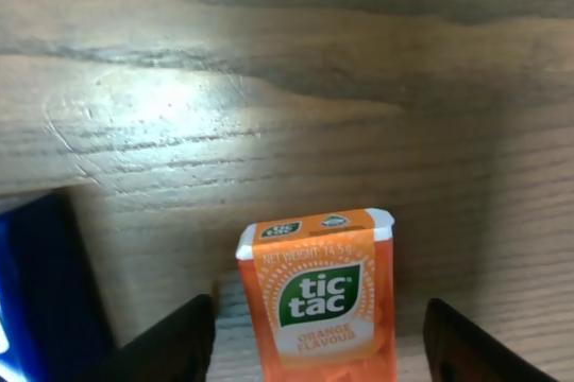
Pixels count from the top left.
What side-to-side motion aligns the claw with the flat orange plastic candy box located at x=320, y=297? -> Right by 0.2 cm.
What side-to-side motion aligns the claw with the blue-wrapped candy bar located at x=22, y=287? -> Left by 6.0 cm.
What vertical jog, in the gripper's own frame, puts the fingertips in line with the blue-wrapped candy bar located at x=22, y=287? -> Up by 2.5 cm.
